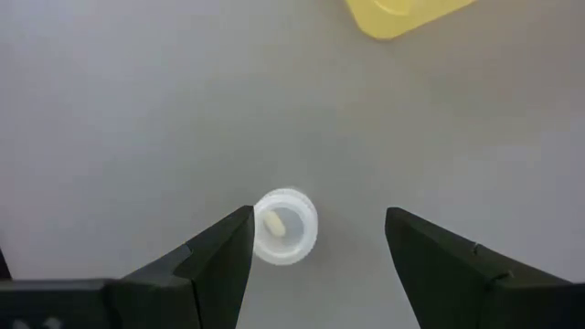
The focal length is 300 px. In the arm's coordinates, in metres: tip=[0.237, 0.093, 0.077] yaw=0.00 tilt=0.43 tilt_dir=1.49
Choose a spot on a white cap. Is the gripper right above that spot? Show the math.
White cap: at (283, 245)
Going straight down, the gripper lands at: (305, 205)
Gap right in the picture ~ -0.015 m
Gap up in the picture ~ -0.029 m
Picture right, in the arm's axes = (cos(yaw), sin(yaw)) = (cos(0.00), sin(0.00)) = (1.000, 0.000)
Picture up, in the arm's axes = (-sin(yaw), cos(yaw)) = (0.000, 1.000)
Move = gap right * picture right + gap up * picture up = -0.015 * (1.000, 0.000) + (-0.029) * (0.000, 1.000) = (-0.015, -0.029) m
New position = tip + move = (0.237, 0.093) + (-0.015, -0.029) = (0.222, 0.064) m
Length of the move = sqrt((-0.015)**2 + (-0.029)**2) = 0.033 m
Lined up (within 0.02 m)? 0.033 >= 0.02, so no
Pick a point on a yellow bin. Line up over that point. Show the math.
Yellow bin: at (387, 17)
Going straight down, the gripper lands at: (305, 205)
Gap right in the picture ~ 0.043 m
Gap up in the picture ~ 0.107 m
Picture right, in the arm's axes = (cos(yaw), sin(yaw)) = (cos(0.00), sin(0.00)) = (1.000, 0.000)
Picture up, in the arm's axes = (-sin(yaw), cos(yaw)) = (0.000, 1.000)
Move = gap right * picture right + gap up * picture up = 0.043 * (1.000, 0.000) + 0.107 * (0.000, 1.000) = (0.043, 0.107) m
New position = tip + move = (0.237, 0.093) + (0.043, 0.107) = (0.280, 0.200) m
Length of the move = sqrt(0.043**2 + 0.107**2) = 0.115 m
Already lined up (within 0.02 m)? 0.115 >= 0.02, so no
